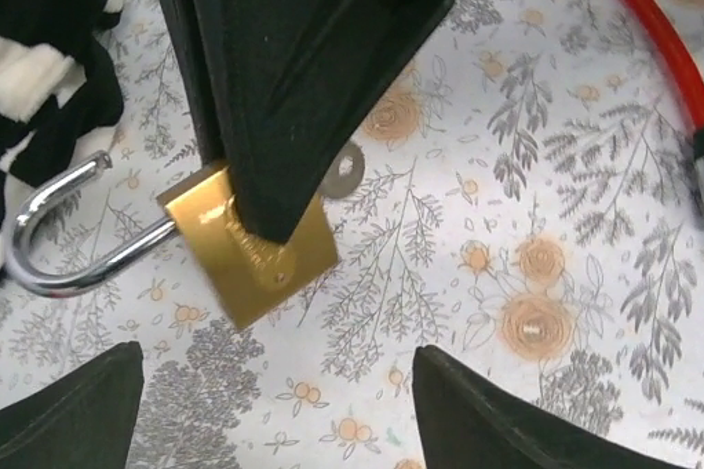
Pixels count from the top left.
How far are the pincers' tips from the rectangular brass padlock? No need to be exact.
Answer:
0.03 m
